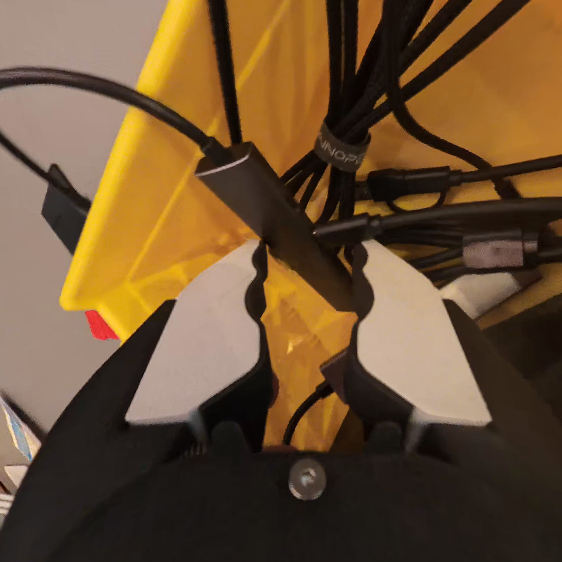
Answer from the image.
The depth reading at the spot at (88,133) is 26 cm.
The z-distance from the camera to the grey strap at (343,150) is 11 cm.
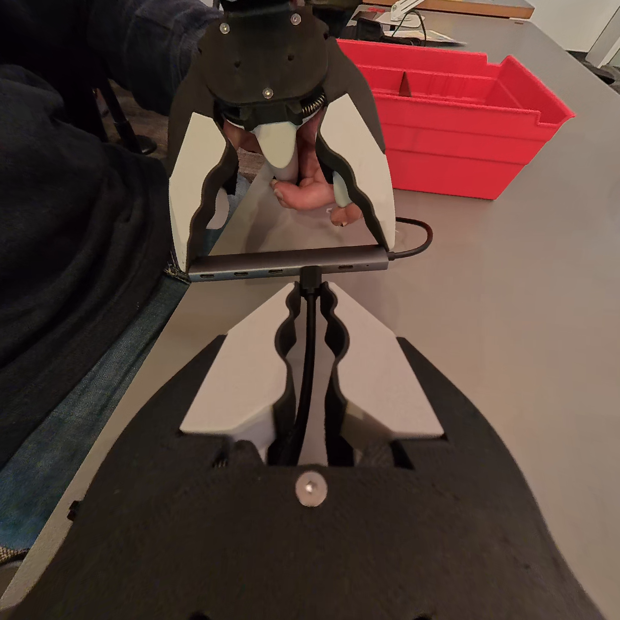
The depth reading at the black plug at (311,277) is 14 cm.
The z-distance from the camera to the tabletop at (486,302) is 25 cm.
